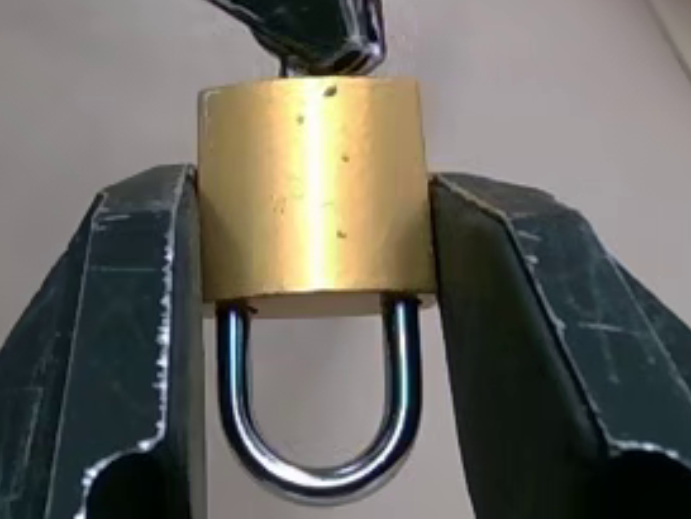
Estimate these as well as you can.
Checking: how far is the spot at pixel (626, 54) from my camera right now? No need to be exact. 37 cm
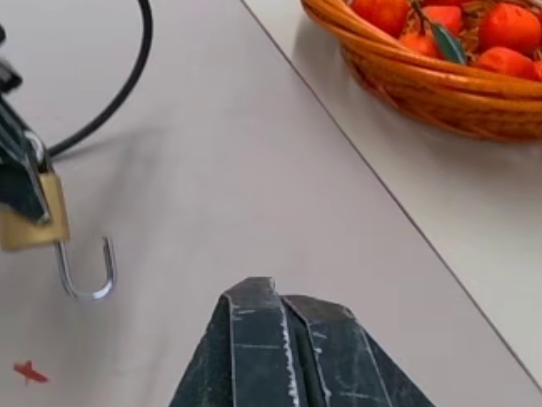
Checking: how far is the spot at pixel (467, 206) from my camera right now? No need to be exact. 40 cm
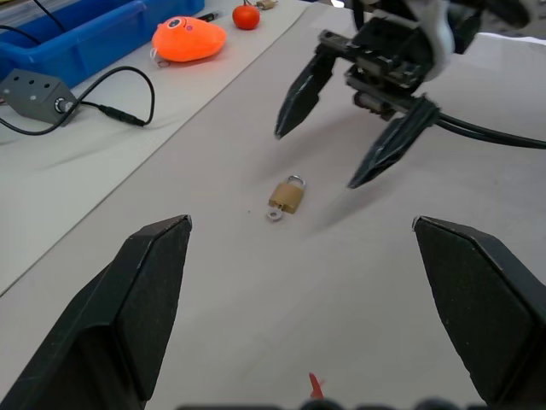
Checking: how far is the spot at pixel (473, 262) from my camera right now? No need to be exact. 7 cm
